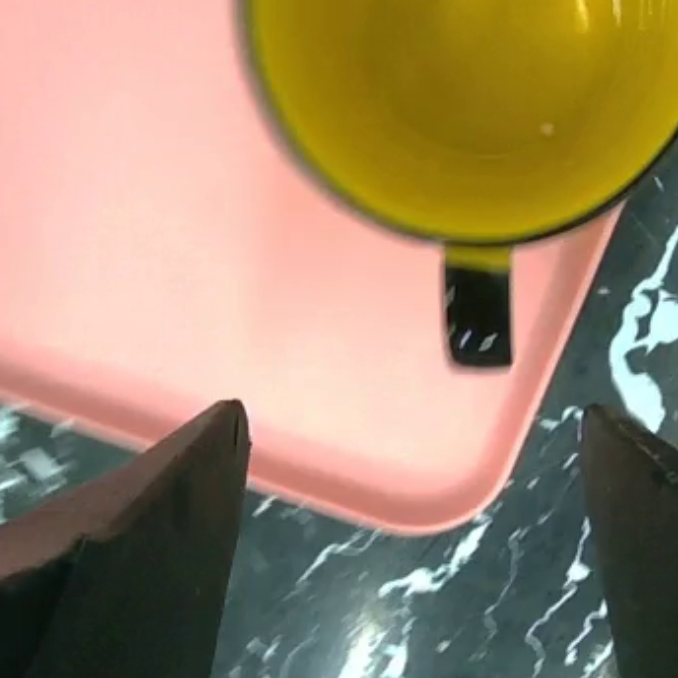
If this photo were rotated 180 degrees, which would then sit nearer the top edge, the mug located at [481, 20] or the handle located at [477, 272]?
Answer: the handle
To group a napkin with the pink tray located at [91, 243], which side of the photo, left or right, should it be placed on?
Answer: left
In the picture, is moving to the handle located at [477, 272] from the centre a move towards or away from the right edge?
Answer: towards
